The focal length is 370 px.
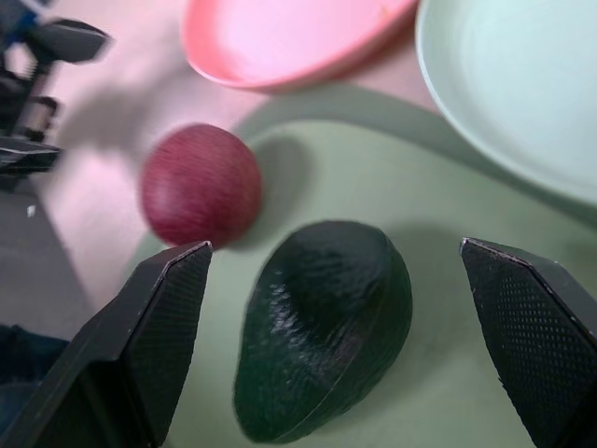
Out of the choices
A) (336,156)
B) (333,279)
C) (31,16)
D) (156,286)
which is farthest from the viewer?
(31,16)

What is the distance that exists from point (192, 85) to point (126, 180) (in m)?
0.09

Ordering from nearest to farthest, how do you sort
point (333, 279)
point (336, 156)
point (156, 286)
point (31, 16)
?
point (156, 286)
point (333, 279)
point (336, 156)
point (31, 16)

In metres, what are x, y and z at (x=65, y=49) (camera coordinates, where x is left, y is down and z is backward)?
(0.141, -0.108, -0.225)

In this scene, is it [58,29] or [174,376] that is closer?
[174,376]

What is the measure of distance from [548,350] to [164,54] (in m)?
0.33

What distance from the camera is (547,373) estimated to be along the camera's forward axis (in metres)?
0.07

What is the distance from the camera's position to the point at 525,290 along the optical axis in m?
0.07

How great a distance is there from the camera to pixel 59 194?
12.46 inches

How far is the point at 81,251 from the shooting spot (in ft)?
0.90

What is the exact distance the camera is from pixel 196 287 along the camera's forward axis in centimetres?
9.0

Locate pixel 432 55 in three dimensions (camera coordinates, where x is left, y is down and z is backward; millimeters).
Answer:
(-62, -75, -163)

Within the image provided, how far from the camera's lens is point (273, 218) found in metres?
0.19

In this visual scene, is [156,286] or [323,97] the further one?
[323,97]

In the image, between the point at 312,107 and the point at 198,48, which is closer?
the point at 312,107

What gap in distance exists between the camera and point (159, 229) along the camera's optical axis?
171mm

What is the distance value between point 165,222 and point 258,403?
0.300ft

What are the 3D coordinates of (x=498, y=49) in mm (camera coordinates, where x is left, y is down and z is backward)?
(-91, -77, -162)

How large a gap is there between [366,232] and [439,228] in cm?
4.4

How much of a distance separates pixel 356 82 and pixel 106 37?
0.16 meters

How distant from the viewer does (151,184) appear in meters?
0.17

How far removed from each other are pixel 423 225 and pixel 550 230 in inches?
1.76

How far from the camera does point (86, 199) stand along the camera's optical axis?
294 millimetres
